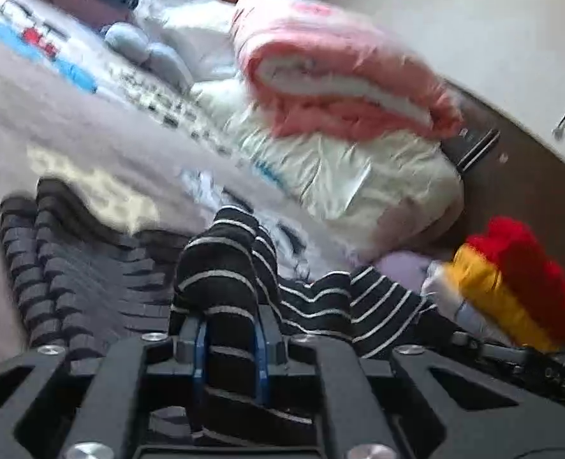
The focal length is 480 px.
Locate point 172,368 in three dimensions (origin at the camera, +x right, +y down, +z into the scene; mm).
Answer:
(-23, 30, 95)

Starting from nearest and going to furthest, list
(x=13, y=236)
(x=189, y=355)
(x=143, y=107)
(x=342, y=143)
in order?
(x=189, y=355), (x=13, y=236), (x=143, y=107), (x=342, y=143)

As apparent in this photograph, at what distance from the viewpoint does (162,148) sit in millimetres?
609

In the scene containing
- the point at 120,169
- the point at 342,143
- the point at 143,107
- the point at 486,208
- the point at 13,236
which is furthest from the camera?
the point at 486,208

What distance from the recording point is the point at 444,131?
1148 millimetres

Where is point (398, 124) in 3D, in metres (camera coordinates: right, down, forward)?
(0.277, -0.243, 1.082)

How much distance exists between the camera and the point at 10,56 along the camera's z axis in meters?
0.455

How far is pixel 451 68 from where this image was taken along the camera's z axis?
1.448 m

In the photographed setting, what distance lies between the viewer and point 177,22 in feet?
4.102

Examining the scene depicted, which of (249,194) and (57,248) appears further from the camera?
(249,194)

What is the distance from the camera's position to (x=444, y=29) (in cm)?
148.7

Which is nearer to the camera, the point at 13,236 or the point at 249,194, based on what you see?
the point at 13,236

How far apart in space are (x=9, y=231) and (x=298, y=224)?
0.600 metres

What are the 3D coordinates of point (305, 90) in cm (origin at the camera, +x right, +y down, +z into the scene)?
(5.3, -30.6, 102.1)

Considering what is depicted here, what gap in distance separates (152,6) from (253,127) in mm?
580

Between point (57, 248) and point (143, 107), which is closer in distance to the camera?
point (57, 248)

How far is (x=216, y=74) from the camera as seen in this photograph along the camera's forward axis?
4.145 ft

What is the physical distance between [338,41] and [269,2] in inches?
10.84

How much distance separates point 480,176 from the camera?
48.50 inches

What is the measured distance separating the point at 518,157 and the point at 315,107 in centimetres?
61.9

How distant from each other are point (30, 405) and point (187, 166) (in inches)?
22.63

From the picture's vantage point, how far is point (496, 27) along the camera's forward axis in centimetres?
137.1

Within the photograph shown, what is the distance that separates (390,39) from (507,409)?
1179mm
